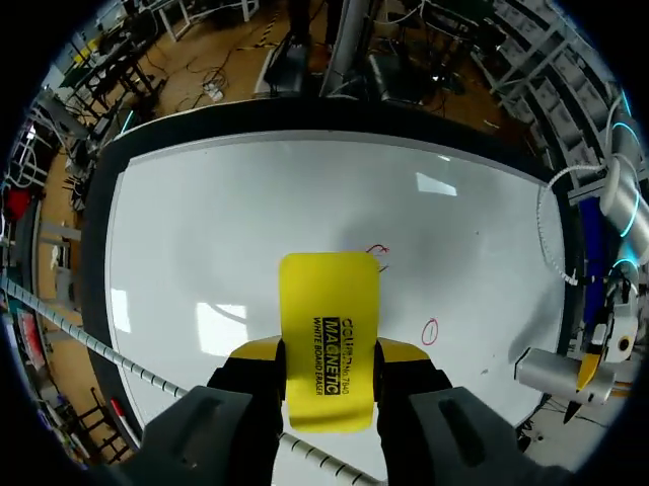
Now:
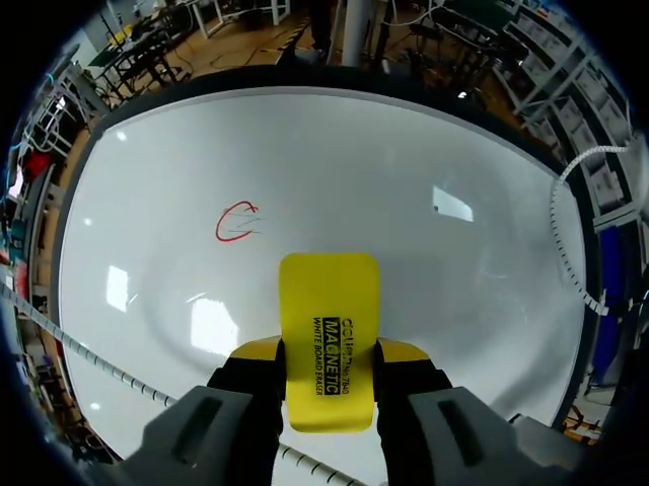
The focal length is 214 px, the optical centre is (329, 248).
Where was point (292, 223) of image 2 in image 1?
[411, 256]
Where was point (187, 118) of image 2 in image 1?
[276, 158]
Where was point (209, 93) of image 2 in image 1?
[286, 128]
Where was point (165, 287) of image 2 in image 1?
hidden
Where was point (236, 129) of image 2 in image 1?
[345, 178]
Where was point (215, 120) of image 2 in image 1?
[317, 166]
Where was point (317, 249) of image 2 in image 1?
[427, 270]
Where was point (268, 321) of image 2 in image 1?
[406, 319]
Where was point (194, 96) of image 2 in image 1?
[266, 129]
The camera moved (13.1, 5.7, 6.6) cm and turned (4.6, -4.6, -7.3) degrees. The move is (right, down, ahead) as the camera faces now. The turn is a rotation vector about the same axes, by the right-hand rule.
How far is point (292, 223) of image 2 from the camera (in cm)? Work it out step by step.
Same point in image 1: (411, 256)
Lens distortion: small
Without the rotation = (411, 256) rotated by (-4.6, 4.6, 7.3) degrees = (429, 286)
Parallax in x = 429 - 292 = 137 px
Pixels from centre = 429 - 329 = 100 px
Depth = (focal length * move right - pixels from centre * move ahead) / parallax = (214 * 13.1 - 100 * 6.6) / 137 = (2803.4 - 660) / 137 = 2143.4 / 137 = 15.6 cm
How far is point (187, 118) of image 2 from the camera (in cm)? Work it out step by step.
Same point in image 1: (276, 158)
Lens distortion: too large to triangulate
Depth ~ 16.9 cm
